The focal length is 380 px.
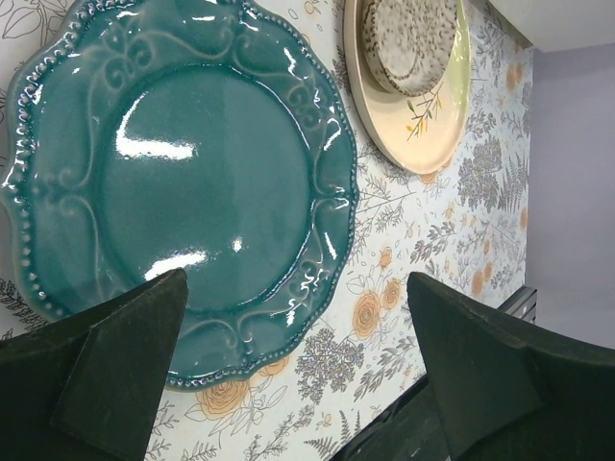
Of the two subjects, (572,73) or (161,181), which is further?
(572,73)

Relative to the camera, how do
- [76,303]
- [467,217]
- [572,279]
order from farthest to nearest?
[572,279] > [467,217] > [76,303]

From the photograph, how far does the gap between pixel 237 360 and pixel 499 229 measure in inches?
19.44

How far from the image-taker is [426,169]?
0.360 metres

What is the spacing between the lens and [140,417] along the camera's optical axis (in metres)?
0.108

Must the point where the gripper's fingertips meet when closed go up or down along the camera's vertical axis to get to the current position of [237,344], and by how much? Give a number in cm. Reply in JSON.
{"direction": "down", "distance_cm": 4.3}

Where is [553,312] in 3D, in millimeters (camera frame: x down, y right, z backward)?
(151, 487, -717)

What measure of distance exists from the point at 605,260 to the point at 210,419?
711mm

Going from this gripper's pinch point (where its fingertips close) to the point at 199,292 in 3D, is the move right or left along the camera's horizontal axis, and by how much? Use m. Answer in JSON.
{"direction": "left", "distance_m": 0.053}

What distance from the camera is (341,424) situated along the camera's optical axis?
1.046 feet

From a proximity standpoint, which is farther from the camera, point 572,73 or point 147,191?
point 572,73

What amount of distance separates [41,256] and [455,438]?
151mm

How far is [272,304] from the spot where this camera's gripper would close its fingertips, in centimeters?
9.0

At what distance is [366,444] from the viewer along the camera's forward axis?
0.350 metres

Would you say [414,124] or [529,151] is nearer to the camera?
[414,124]

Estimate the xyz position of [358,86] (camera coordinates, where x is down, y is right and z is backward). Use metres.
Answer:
(-0.109, 0.044, -0.278)

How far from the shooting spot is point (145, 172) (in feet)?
0.582

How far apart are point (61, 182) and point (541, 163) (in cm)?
74.1

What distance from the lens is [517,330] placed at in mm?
86

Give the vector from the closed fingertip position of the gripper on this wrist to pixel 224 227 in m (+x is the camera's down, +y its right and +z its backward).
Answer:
(-0.022, -0.041, -0.063)

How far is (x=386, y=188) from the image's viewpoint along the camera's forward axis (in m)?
0.338

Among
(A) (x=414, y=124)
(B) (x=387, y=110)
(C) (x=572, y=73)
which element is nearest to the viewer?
(B) (x=387, y=110)

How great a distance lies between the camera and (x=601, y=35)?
484mm

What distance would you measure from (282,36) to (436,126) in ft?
0.730

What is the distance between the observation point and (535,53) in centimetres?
63.3

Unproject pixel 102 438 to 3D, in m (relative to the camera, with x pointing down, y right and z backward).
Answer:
(0.048, -0.046, -0.087)

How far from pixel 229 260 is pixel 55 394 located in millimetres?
147
